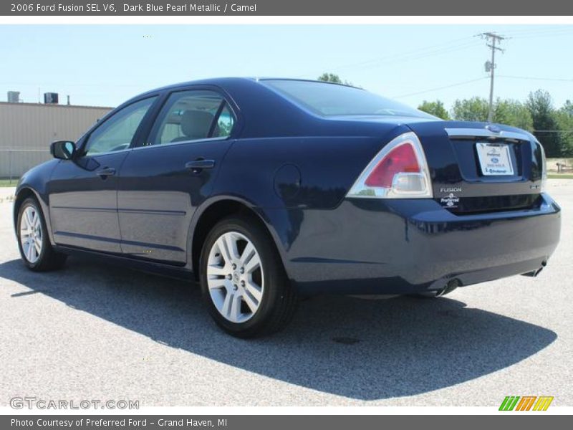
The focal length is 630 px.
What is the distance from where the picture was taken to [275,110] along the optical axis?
3.80 meters

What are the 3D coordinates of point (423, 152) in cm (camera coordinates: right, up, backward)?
(70, 32, -324)

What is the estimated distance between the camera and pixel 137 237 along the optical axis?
15.0ft

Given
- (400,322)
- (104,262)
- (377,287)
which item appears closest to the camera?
(377,287)

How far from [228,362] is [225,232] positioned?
2.66 feet

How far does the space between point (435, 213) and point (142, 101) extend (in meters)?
2.72

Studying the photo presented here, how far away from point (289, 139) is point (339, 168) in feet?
1.37

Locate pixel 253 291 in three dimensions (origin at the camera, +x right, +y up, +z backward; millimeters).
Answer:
(-190, -445, -3703)

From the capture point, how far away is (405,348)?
3674 millimetres

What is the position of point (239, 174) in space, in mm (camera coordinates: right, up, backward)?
(-276, 238, -3730)

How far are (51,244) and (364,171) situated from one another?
11.8ft

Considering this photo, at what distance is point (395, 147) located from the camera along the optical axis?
3.20 metres

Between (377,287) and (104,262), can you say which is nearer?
(377,287)

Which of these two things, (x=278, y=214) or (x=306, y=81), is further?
(x=306, y=81)

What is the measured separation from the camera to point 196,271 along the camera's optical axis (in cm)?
419

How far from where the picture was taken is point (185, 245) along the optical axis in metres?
4.16

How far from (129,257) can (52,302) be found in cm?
69

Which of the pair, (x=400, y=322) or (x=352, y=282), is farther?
(x=400, y=322)

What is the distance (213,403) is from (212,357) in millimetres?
670

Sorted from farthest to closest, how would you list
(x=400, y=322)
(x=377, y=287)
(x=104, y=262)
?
(x=104, y=262)
(x=400, y=322)
(x=377, y=287)

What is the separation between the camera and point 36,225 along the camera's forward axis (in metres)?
5.96

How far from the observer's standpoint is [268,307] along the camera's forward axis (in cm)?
361

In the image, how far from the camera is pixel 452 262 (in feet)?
10.6
